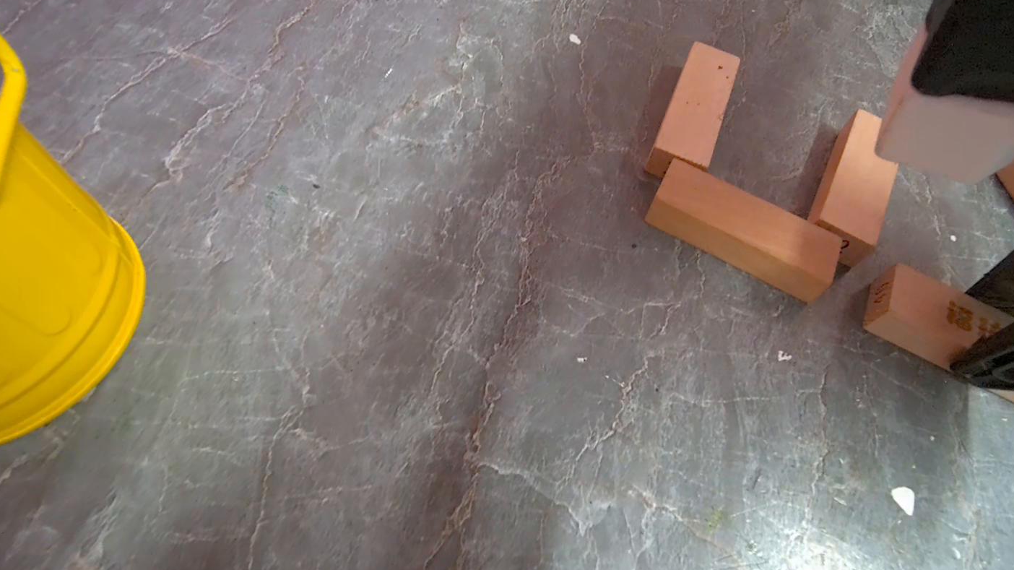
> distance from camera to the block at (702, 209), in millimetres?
Around 201 mm.
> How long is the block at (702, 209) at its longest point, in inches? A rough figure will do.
My estimate is 3 in.
